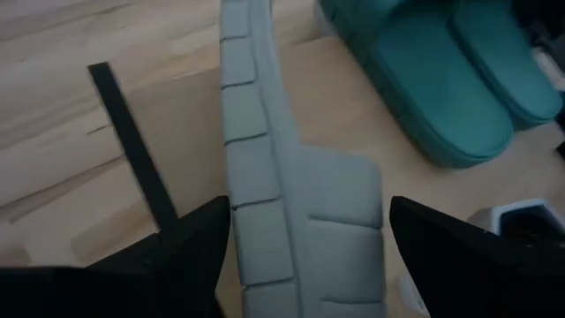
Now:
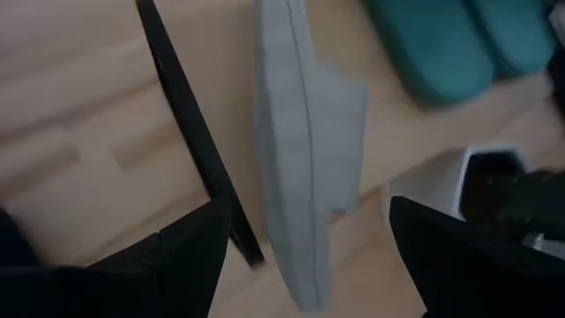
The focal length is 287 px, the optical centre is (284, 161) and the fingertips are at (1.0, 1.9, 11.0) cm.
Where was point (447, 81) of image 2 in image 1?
[464, 137]
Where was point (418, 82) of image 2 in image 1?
[432, 141]
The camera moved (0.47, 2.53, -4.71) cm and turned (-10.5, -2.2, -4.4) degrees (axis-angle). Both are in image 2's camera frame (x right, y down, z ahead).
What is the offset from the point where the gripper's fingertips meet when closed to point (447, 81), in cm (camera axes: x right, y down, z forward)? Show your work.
Match in image 1: (464, 137)
Lens distortion: small
With the camera's turn undone = (464, 137) rotated by (10.5, 2.2, 4.4) degrees = (489, 97)
Disparity in x = 489 - 447 = 42 px
Pixels from centre = 489 - 284 = 205 px
Depth = (focal length × move right - pixels from centre × move ahead) / disparity = (287 × 0.47 - 205 × (-4.71)) / 42 = (134.89 - (-965.55)) / 42 = 1100.44 / 42 = 26.2 cm
Right of the camera ≈ 15.0 cm
Down from the camera ≈ -7.4 cm
From the fingertips = (right, down, depth) - fingertips = (15.0, -7.4, 26.2) - (1.0, 1.9, 11.0) = (14.0, -9.3, 15.2) cm
Would the fingertips close on that exact spot? no
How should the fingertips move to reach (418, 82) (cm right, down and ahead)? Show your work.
Match in image 1: (432, 141)
Lens distortion: small
With the camera's turn undone = (432, 141) rotated by (10.5, 2.2, 4.4) degrees = (454, 98)
Disparity in x = 454 - 418 = 36 px
Pixels from centre = 454 - 284 = 170 px
Depth = (focal length × move right - pixels from centre × move ahead) / disparity = (287 × 0.47 - 170 × (-4.71)) / 36 = (134.89 - (-800.7)) / 36 = 935.59 / 36 = 26.0 cm
Right of the camera ≈ 12.3 cm
Down from the camera ≈ -7.2 cm
From the fingertips = (right, down, depth) - fingertips = (12.3, -7.2, 26.0) - (1.0, 1.9, 11.0) = (11.3, -9.1, 15.0) cm
Would the fingertips close on that exact spot? no
